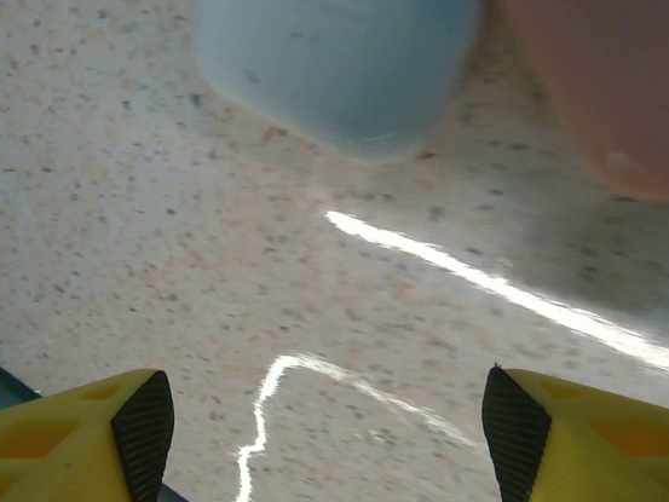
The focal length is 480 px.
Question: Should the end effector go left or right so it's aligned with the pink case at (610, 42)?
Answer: Right

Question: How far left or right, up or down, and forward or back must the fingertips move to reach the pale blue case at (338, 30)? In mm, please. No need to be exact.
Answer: Right by 2mm / up by 64mm / forward by 25mm

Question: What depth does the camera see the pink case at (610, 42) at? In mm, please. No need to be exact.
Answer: 83mm

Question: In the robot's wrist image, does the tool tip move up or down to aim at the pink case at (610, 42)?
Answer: Up

